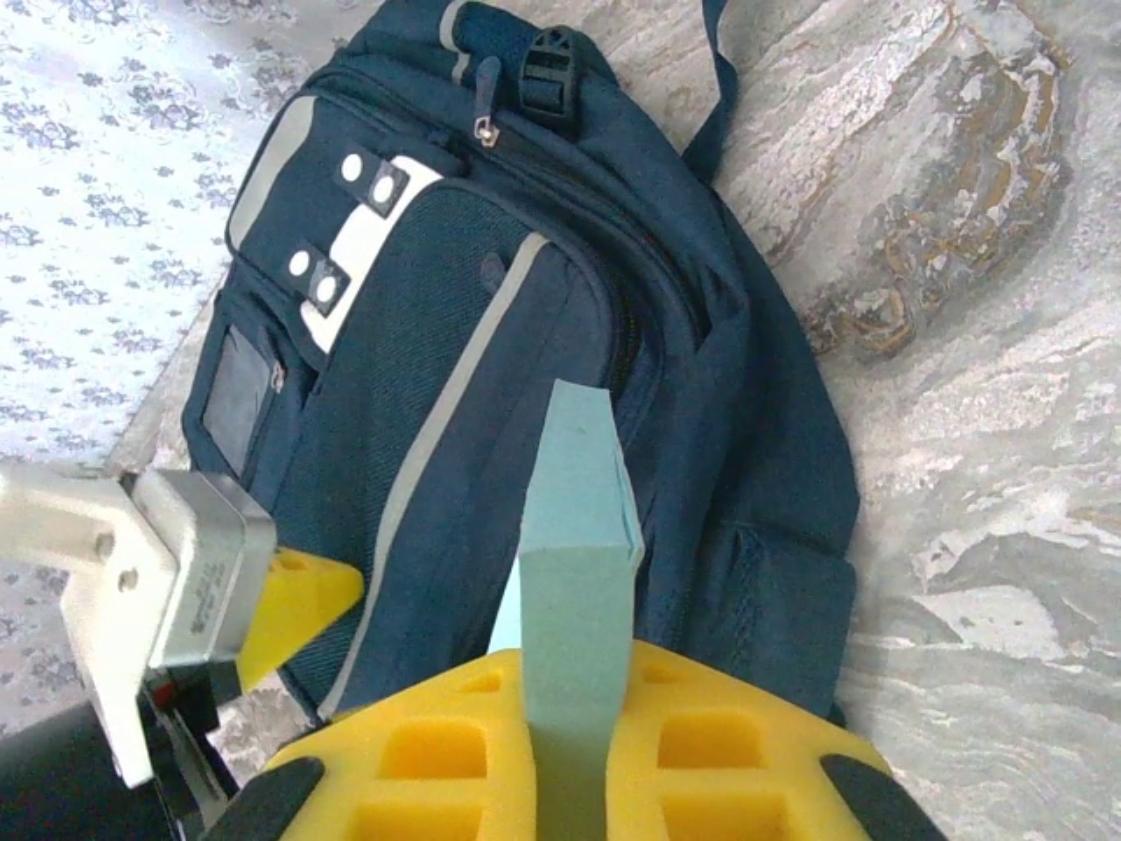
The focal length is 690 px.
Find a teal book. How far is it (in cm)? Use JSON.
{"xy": [575, 561], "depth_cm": 6.5}
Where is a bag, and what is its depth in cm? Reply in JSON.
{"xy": [528, 316], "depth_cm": 24.2}
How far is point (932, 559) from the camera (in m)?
0.208
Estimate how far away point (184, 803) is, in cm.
17.7
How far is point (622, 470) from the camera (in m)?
0.085
